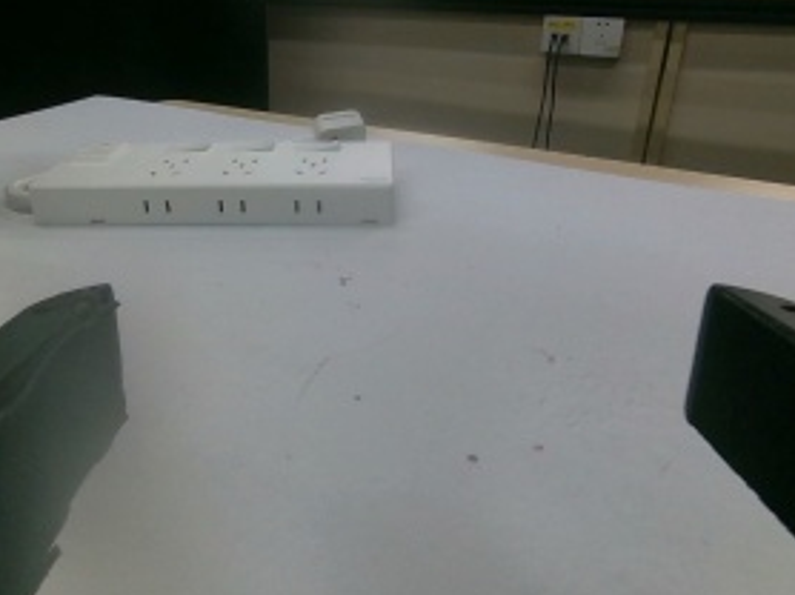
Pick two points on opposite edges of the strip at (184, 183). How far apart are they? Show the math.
Real size ≈ 21.3 cm
Edges: (30, 183), (393, 183)
Size in the image = 393 - 30 = 363 px
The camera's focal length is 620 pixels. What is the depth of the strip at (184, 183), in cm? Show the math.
Depth = focal length · real size / size in the image = 620 · 21.3 / 363 = 36.4 cm
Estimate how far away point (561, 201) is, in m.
0.382
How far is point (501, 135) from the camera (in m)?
1.578
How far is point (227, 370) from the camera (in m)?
0.237
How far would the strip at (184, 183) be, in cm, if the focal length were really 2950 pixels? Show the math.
Depth = focal length · real size / size in the image = 2950 · 21.3 / 363 = 173.1 cm
